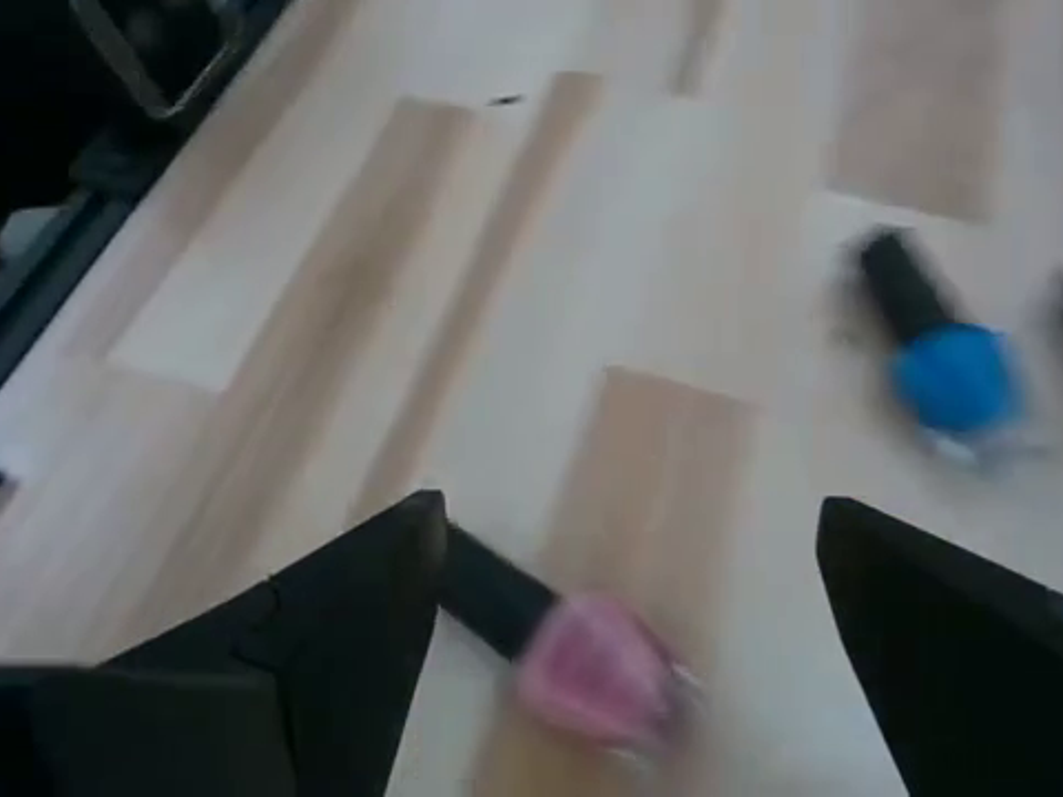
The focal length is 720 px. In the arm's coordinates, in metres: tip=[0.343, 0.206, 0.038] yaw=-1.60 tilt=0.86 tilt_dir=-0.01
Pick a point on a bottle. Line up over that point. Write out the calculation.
Bottle: pixel (576, 665)
Going straight down, the gripper lands at: (620, 600)
Error right in the image ~ -0.010 m
Error up in the image ~ -0.014 m
Image right, in the arm's axes = (cos(yaw), sin(yaw)) = (cos(-1.60), sin(-1.60)) = (-0.029, -1.000)
Image up, in the arm's axes = (-sin(yaw), cos(yaw)) = (1.000, -0.029)
Move = error right * image right + error up * image up = -0.010 * (-0.029, -1.000) + (-0.014) * (1.000, -0.029) = (-0.014, 0.010) m
New position = tip + move = (0.343, 0.206) + (-0.014, 0.010) = (0.329, 0.216) m
Distance to move = sqrt((-0.014)**2 + 0.010**2) = 0.017 m
Lined up to begin with (within 0.02 m)? 0.017 < 0.02, so yes
